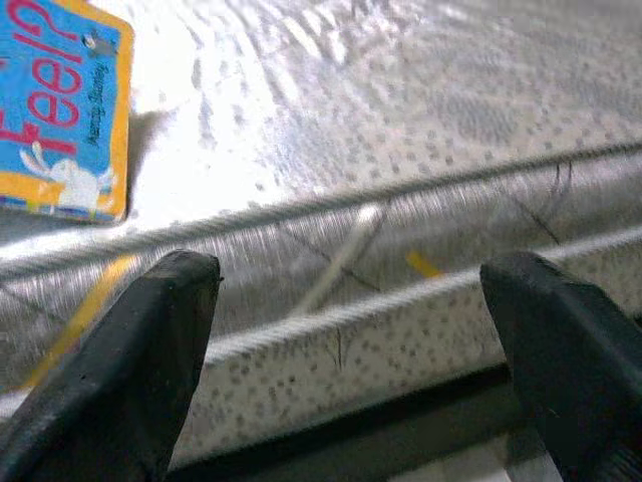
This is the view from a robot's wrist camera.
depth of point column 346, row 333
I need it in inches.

10.5 in

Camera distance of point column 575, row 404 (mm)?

69 mm

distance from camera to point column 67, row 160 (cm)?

24.5 cm

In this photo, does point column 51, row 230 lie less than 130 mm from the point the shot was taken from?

No

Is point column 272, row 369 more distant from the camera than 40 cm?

No

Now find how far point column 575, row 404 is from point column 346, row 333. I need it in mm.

203 mm

